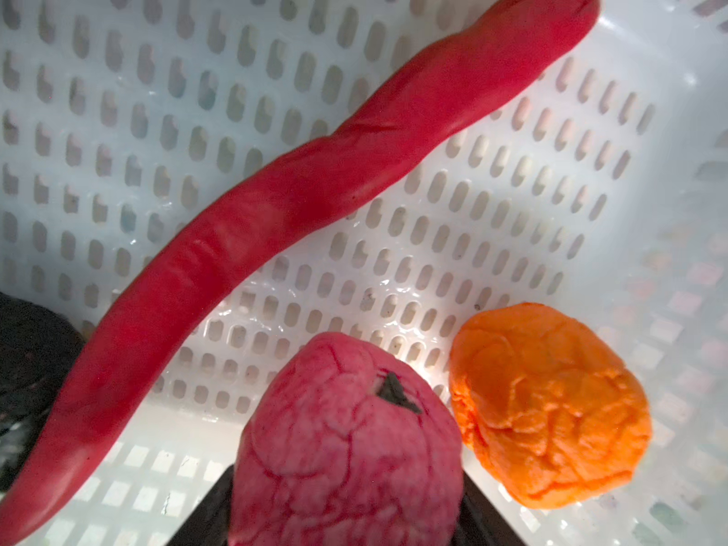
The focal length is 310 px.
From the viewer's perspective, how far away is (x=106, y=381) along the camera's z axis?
0.087m

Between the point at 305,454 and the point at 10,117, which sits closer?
the point at 305,454

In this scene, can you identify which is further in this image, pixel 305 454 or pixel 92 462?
pixel 92 462

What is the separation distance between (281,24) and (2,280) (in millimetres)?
139

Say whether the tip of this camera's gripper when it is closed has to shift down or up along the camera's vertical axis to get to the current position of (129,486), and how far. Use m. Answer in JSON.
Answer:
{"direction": "down", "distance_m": 0.020}

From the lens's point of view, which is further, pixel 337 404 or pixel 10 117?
pixel 10 117

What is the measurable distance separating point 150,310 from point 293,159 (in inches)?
2.52

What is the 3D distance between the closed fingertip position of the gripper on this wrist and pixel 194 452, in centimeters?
8.2

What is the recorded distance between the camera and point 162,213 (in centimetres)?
11.3

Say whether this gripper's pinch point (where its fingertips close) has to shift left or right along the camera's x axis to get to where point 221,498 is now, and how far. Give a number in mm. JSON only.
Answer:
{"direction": "left", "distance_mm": 27}

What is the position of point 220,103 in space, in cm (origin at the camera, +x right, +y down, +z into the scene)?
(-5.1, -5.5, 10.8)

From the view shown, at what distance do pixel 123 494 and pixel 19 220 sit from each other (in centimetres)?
10.4

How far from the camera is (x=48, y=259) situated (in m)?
0.110

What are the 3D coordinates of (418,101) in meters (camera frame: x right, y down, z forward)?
(0.016, -0.048, 0.098)

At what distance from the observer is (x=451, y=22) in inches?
4.49

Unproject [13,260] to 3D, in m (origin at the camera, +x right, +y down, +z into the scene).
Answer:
(-0.136, -0.005, 0.108)

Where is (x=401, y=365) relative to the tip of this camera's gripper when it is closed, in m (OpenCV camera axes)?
(0.019, -0.032, 0.002)

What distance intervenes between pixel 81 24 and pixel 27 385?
0.106 m

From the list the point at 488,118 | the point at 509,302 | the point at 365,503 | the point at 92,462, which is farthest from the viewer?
the point at 509,302

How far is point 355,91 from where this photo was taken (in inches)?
4.49

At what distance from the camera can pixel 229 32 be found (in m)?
0.103

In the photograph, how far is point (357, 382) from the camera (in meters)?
0.076

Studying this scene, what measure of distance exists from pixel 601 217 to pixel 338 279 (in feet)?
0.380

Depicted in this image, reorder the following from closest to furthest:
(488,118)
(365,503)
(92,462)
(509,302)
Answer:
(365,503)
(92,462)
(488,118)
(509,302)

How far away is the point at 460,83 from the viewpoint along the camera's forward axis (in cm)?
9.8

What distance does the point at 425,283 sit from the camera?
5.40 inches

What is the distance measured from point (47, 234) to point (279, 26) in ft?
0.364
